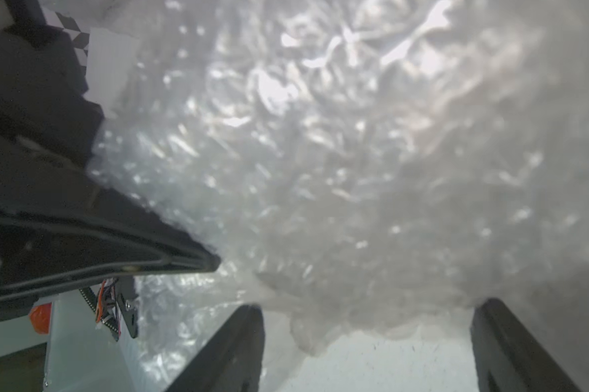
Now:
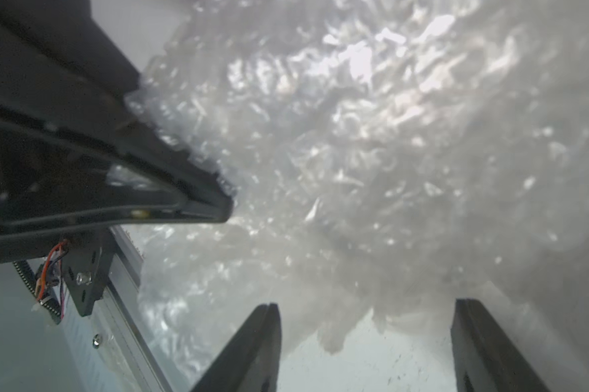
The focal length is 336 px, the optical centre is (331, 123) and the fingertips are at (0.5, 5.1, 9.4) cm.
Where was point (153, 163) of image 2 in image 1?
[125, 230]
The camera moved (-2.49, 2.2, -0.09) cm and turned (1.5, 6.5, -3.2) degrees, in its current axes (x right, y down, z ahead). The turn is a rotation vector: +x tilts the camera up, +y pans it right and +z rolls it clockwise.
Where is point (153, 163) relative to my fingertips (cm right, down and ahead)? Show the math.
Same point in image 1: (125, 230)
Lens distortion: small
Corrected for the turn = (125, 230) rotated by (-1.5, -6.5, 3.2) degrees = (60, 235)
Shift in x = 60 − 153 = -93 px
Pixels from centre = 60 − 331 = -271 px
Depth = (focal length × move right − pixels from centre × move ahead) / shift = (336 × (-2.49) − (-271) × (-0.09)) / (-93) = (-836.64 − 24.39) / (-93) = -861.03 / (-93) = 9.3 cm
Right of the camera = (x − centre x) × depth / focal length = (153 − 331) × 9.3 / 336 = -4.9 cm
Down from the camera = (y − centre y) × depth / focal length = (163 − 123) × 9.3 / 336 = 1.1 cm
Offset = (right, down, depth) − fingertips = (-4.9, 1.1, 9.3) − (0.5, 5.1, 9.4) = (-5.4, -4.0, -0.1) cm
Between the fingers? no
